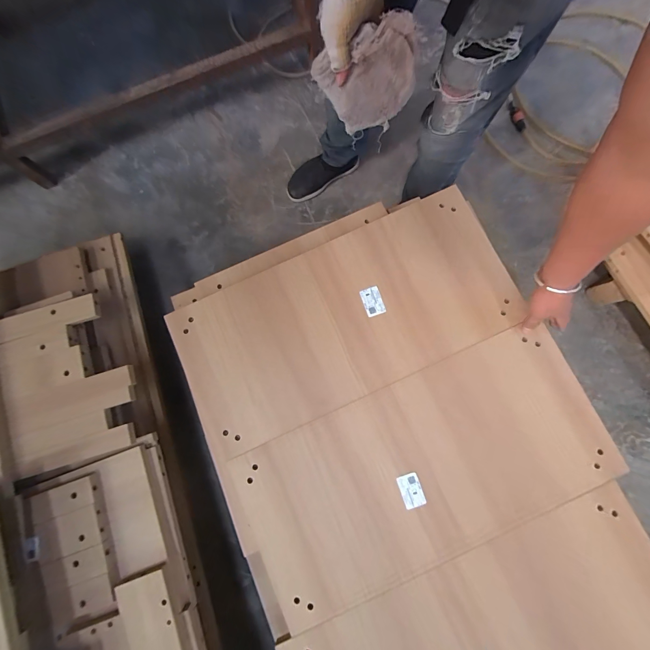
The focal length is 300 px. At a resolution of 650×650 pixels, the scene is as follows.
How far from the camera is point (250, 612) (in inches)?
32.64

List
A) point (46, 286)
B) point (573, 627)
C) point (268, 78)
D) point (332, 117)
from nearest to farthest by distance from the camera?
1. point (573, 627)
2. point (46, 286)
3. point (332, 117)
4. point (268, 78)

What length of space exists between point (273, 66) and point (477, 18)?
82.8 cm

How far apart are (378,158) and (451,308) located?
60.7 cm

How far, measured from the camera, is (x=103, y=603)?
52.3 centimetres

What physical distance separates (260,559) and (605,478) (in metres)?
0.67

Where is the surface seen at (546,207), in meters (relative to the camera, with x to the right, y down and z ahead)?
(0.683, -0.362, 0.930)

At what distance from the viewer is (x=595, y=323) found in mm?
867

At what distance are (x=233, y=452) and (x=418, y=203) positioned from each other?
25.82 inches

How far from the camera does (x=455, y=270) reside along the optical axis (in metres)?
0.63

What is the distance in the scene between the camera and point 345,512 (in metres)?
0.58

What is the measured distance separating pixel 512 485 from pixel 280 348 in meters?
0.52

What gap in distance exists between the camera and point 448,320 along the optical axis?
631 millimetres

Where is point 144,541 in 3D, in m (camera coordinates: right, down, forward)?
(-0.331, 0.398, 0.554)

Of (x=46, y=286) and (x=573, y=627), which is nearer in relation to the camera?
(x=573, y=627)

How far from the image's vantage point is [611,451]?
571 mm

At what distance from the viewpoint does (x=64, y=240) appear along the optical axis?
3.329 feet

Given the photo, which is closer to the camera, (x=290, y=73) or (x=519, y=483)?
(x=519, y=483)

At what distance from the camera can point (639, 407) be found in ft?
2.73

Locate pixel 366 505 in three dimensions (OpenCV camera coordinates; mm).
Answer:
(81, 351, 587)

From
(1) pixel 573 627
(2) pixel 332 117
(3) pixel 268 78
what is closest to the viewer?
(1) pixel 573 627

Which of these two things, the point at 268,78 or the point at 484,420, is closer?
the point at 484,420

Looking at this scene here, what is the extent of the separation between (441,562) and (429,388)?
32.0 cm
